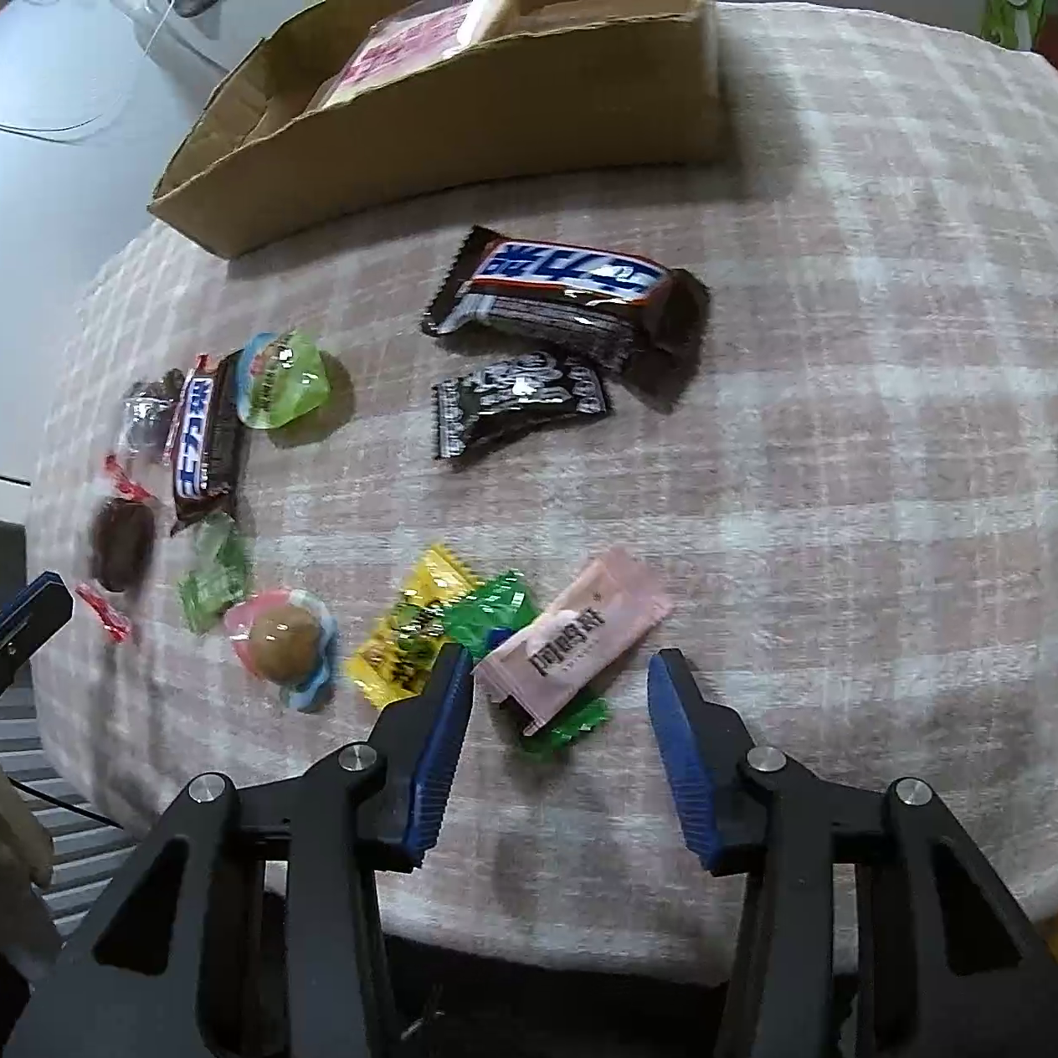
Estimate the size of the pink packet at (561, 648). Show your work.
Real span ≈ 4.8 cm
Opposite edges: (507, 697), (649, 570)
Span in pixels = √((649 - 507)² + (697 - 570)²) = 191 px
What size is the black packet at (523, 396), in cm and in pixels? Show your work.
Real span ≈ 5.0 cm
Opposite edges: (434, 423), (598, 375)
Span in pixels = √((598 - 434)² + (423 - 375)²) = 171 px
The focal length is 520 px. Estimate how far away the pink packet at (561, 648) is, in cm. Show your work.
Distance = focal length · real span / span in pixels = 520 · 4.8 / 191 = 13.1 cm
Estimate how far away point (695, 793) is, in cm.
7.7
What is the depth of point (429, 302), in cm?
16.4
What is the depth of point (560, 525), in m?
0.14
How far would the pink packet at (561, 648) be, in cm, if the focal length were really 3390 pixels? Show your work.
Distance = focal length · real span / span in pixels = 3390 · 4.8 / 191 = 85.2 cm
